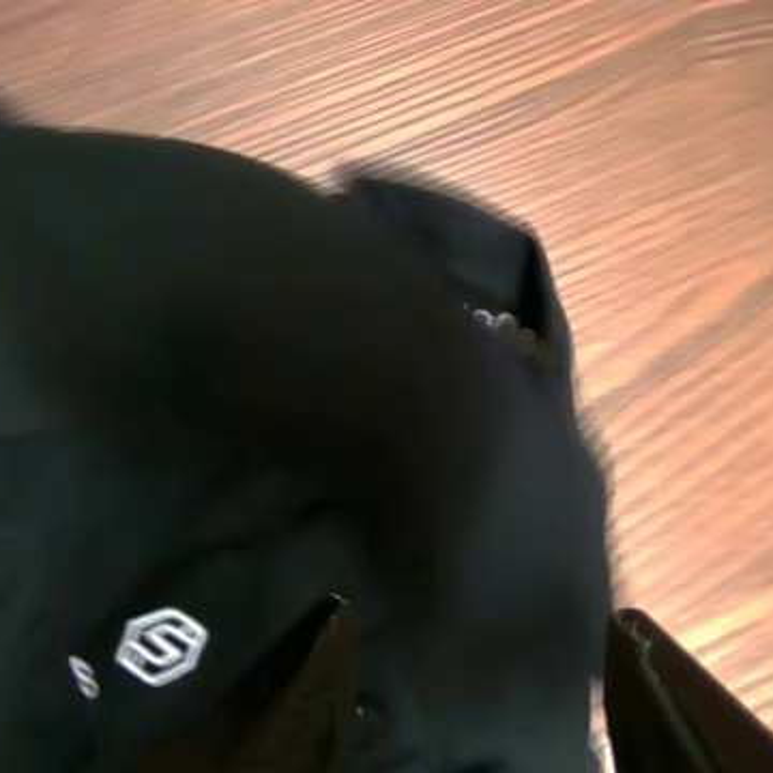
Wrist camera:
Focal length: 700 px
Query: Looking at the picture, what's the actual width of the small white logo at (164, 643)?
1) 25 millimetres
2) 7 millimetres
3) 13 millimetres
4) 4 millimetres
Result: 1
Query: How distant is the small white logo at (164, 643) from the garment at (172, 421)?
1) 69 millimetres
2) 37 millimetres
Result: 1
